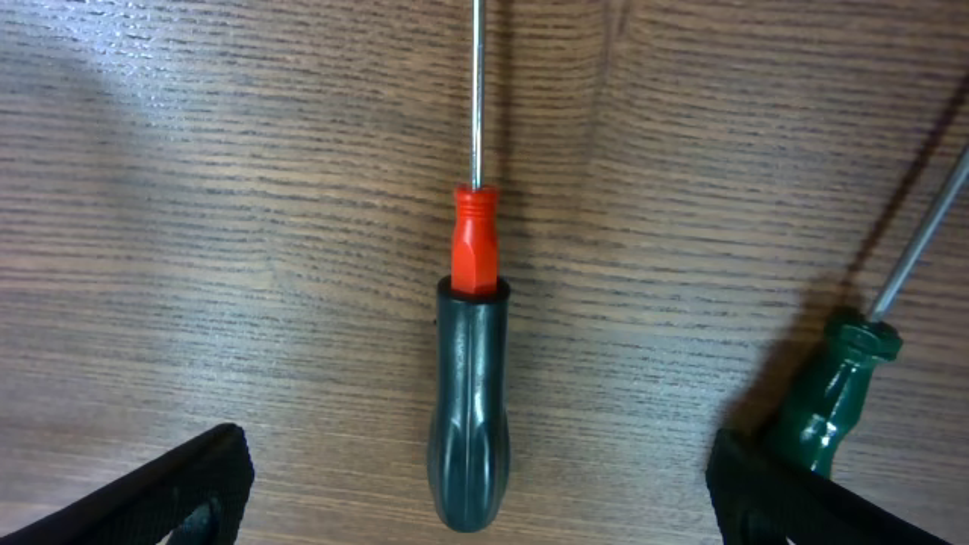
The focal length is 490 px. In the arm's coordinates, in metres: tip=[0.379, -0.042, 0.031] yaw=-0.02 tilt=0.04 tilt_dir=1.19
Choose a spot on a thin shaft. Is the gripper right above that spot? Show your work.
Thin shaft: at (933, 217)
Where the gripper would land: (478, 371)
Offset right in the picture ≈ 0.108 m
Offset up in the picture ≈ 0.036 m
Picture right, in the arm's axes = (cos(yaw), sin(yaw)) = (cos(-0.02), sin(-0.02)) = (1.000, -0.020)
Picture up, in the arm's axes = (-sin(yaw), cos(yaw)) = (0.020, 1.000)
Move = offset right · picture right + offset up · picture up = 0.108 · (1.000, -0.020) + 0.036 · (0.020, 1.000) = (0.109, 0.034) m
Target = tip + move = (0.379, -0.042) + (0.109, 0.034) = (0.488, -0.008) m
Length of the move = √(0.109² + 0.034²) = 0.114 m
Lined up (within 0.02 m)? 0.114 ≥ 0.02, so no
